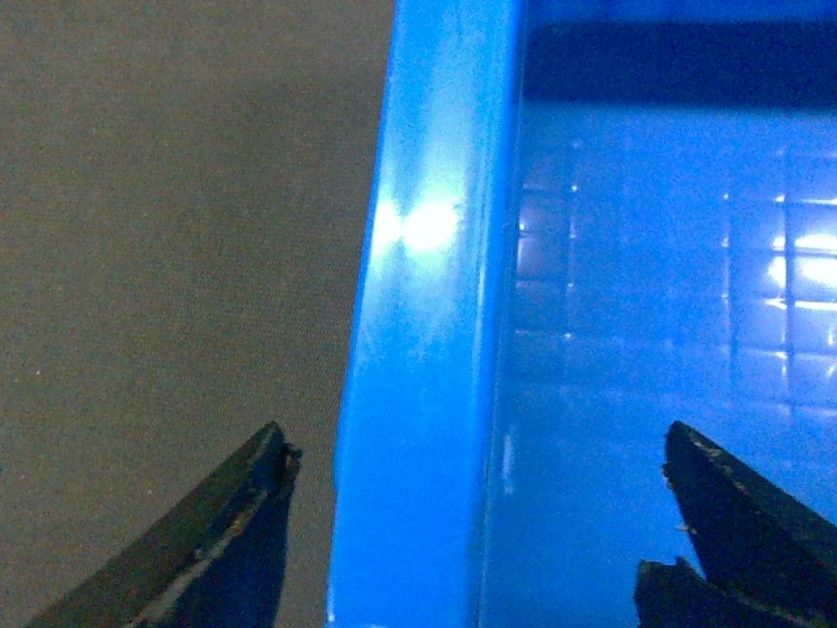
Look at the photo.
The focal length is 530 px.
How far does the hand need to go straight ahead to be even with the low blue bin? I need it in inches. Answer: around 5.2 in
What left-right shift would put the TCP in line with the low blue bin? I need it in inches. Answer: 2.5 in to the right
